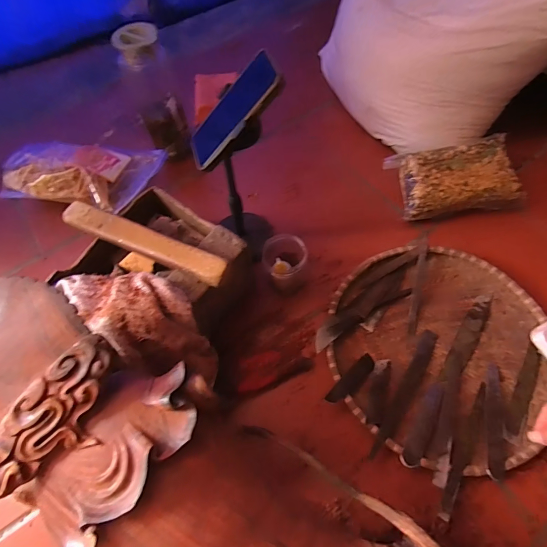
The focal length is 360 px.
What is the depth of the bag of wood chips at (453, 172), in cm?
68.2
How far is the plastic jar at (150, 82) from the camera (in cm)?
70.6
